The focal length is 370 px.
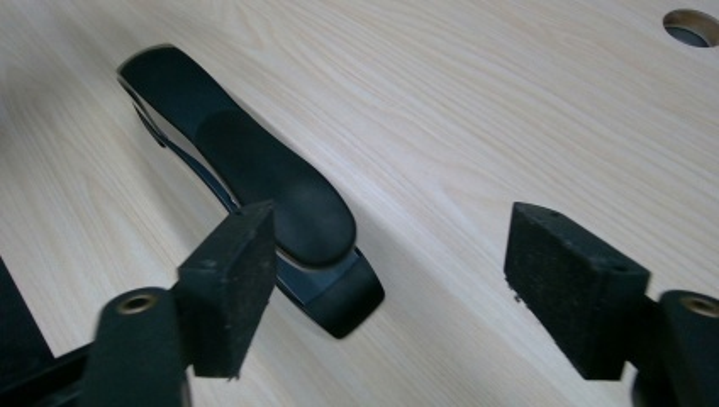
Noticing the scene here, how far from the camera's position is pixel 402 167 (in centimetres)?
26.1

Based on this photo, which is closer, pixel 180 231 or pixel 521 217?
pixel 521 217

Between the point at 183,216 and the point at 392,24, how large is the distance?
241mm

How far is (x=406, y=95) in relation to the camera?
11.51 inches

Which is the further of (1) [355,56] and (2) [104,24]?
(2) [104,24]

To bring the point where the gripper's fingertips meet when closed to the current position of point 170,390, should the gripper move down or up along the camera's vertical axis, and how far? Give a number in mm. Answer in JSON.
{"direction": "down", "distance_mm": 18}

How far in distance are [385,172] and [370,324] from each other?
0.342 feet

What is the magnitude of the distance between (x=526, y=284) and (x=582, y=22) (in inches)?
13.10

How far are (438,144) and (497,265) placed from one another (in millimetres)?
96

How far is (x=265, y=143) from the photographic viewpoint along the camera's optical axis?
0.633ft

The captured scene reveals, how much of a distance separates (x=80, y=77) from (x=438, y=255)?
1.089ft

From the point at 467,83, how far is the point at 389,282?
6.89 inches

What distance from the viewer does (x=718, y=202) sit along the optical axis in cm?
24.1

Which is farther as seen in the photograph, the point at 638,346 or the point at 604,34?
the point at 604,34

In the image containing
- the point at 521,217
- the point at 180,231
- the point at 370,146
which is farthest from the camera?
the point at 370,146

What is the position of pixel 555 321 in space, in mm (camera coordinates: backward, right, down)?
(-80, 43, 26)

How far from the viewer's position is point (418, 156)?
10.43 inches

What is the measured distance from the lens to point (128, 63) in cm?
23.5

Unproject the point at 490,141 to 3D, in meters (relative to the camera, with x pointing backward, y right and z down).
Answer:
(-0.269, 0.096, -0.045)

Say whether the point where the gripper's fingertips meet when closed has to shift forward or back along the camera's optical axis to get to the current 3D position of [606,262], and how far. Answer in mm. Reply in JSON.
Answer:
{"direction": "back", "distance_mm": 43}

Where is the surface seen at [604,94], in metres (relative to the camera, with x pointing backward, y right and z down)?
(-0.286, 0.192, -0.085)

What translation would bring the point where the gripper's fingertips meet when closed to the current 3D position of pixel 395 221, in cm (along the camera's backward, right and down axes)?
(-13.0, 1.5, 0.5)

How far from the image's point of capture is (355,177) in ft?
0.849

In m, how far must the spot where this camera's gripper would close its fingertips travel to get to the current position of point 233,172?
0.103

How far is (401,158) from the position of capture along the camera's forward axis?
26.5 cm

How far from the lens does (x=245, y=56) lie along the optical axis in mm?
319

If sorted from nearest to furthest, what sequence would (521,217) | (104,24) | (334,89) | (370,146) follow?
1. (521,217)
2. (370,146)
3. (334,89)
4. (104,24)
